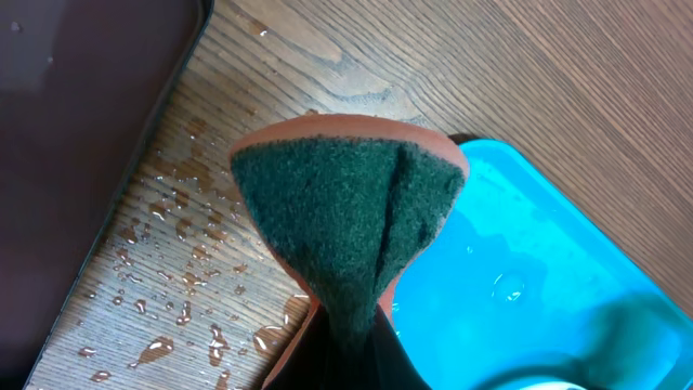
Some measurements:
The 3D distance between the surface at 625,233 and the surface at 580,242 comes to 6 centimetres.
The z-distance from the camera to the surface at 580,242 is 30 centimetres.
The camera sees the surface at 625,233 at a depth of 32 centimetres.
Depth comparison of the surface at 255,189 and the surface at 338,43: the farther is the surface at 338,43.
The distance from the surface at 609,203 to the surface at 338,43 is 27 centimetres.
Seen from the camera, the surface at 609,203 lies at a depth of 31 centimetres.
